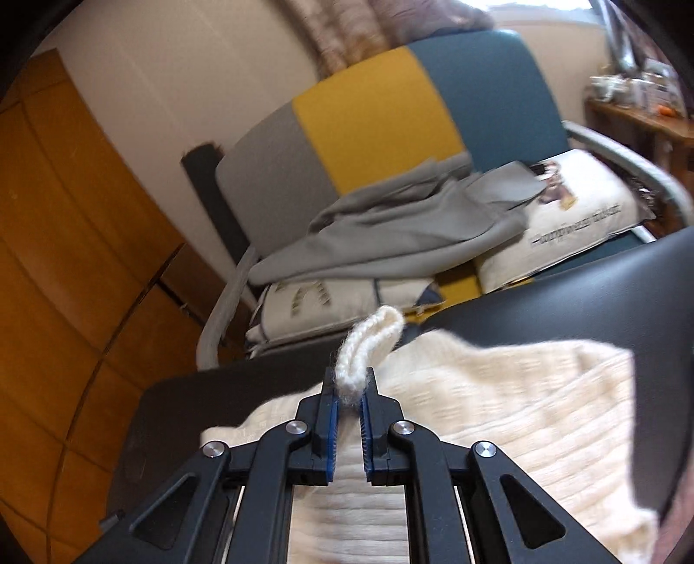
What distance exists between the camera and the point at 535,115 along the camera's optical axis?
1.517 ft

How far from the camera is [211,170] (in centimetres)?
84.5

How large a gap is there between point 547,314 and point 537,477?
17.9 centimetres

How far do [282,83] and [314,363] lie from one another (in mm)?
973

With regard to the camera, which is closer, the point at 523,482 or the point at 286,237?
the point at 523,482

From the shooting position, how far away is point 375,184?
61.8 centimetres

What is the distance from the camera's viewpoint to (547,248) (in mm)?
426

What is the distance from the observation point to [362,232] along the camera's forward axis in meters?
0.612

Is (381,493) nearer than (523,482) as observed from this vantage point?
No

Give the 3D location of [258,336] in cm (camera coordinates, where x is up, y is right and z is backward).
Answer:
(-8.7, -23.3, -68.4)

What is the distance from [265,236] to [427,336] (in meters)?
0.742

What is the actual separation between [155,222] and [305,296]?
1.030 metres

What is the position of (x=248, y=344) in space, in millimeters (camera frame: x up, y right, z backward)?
(-114, -277, -718)

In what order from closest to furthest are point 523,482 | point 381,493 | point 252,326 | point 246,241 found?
point 523,482
point 381,493
point 252,326
point 246,241

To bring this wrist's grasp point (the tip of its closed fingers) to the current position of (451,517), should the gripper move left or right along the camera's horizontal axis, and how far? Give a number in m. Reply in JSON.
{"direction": "right", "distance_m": 0.021}

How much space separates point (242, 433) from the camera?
1.017ft

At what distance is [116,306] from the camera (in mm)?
773

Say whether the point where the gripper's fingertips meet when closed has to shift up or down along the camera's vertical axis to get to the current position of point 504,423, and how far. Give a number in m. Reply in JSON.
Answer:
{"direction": "down", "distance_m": 0.057}

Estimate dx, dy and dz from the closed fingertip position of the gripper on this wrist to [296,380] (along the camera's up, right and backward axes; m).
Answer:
(-0.072, -0.072, -0.234)

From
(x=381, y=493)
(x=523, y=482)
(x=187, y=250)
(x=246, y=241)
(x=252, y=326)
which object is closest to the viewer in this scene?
(x=523, y=482)

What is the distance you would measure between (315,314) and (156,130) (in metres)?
1.160

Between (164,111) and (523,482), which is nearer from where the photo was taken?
(523,482)

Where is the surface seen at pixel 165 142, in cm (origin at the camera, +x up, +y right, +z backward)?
(73.9, -83.0, -84.2)

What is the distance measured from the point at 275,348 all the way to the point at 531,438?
628 millimetres

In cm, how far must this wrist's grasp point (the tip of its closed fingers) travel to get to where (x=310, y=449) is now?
6.0

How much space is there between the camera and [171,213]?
1.118 m

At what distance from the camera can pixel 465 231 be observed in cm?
48.9
